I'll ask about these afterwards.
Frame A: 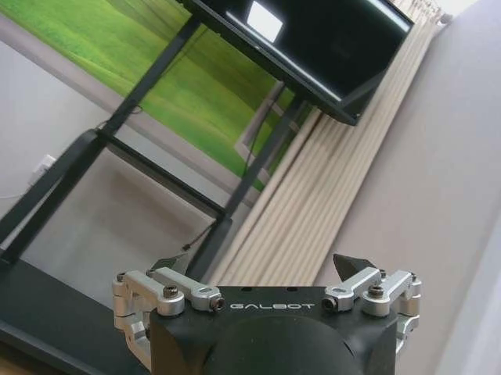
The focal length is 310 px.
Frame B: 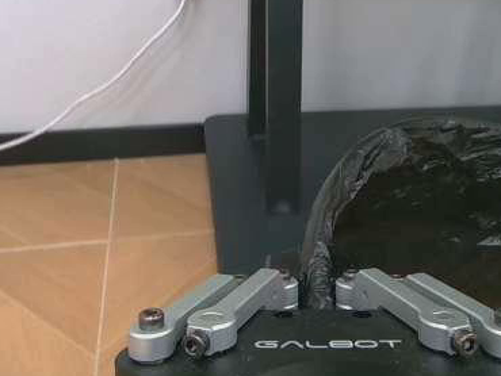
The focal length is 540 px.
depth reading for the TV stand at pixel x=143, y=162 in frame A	930mm
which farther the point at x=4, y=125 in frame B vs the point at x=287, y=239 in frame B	The point at x=4, y=125 in frame B
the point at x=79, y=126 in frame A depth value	1154mm
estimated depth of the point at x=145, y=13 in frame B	832mm
